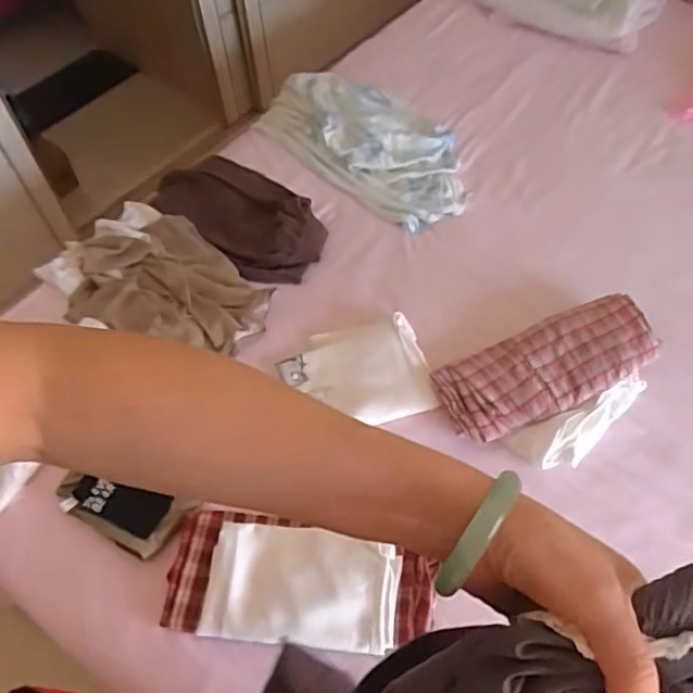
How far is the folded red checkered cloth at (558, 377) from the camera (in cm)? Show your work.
Edges: (446, 415), (649, 323)
True size: about 35.5 cm
Apparent size = sqrt((649 - 446)^2 + (415 - 323)^2) = 223 px
Focal length: about 650 px
Distance from the camera = focal length * true size / apparent size = 650 * 35.5 / 223 = 103.5 cm
